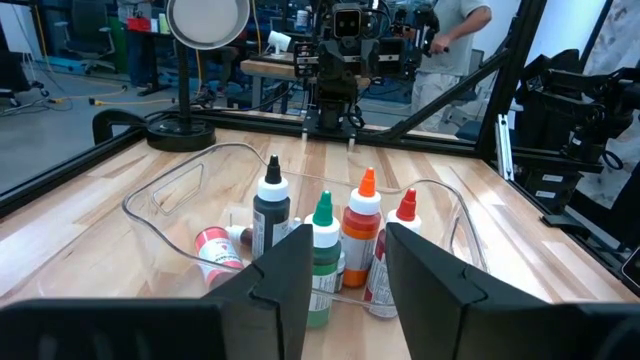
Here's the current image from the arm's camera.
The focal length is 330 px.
Measured sideways from the fingers, the position of the black bottle at (272, 201) is 5.7 centimetres to the left.
The fingertips would come level with the black bottle at (272, 201) after a forward move of 17.8 centimetres.
The lateral and vertical move bringing the gripper in line with the green bottle at (327, 248) is 0.7 centimetres to the left and 7.5 centimetres down.
Moving straight along its axis, the tool tip reaches the level of the green bottle at (327, 248) after 11.9 centimetres.
